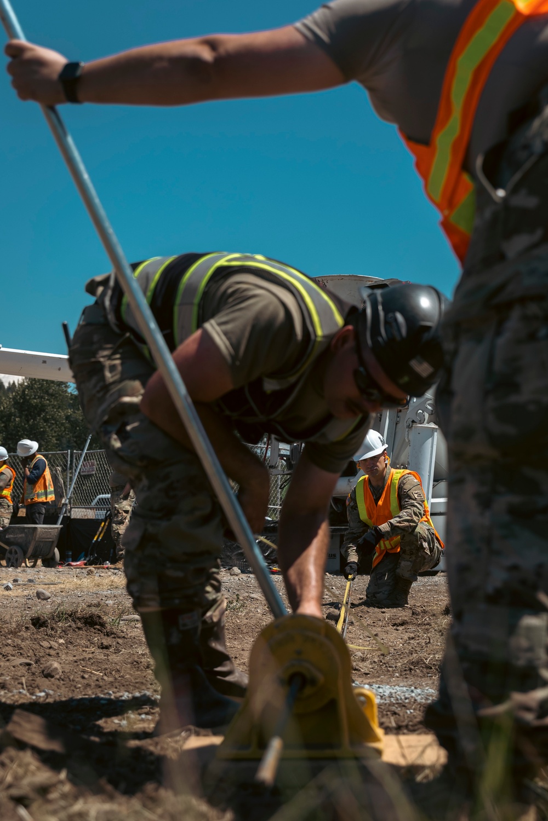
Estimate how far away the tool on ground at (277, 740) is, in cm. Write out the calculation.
Edge pixels: (300, 674), (262, 787)
Physical span ≈ 26.5 cm
Span in the image = sqrt((300 - 262)^2 + (787 - 674)^2) = 119 px
Focal length ≈ 700 px
Distance = focal length * physical span / span in the image = 700 * 26.5 / 119 = 155.9 cm
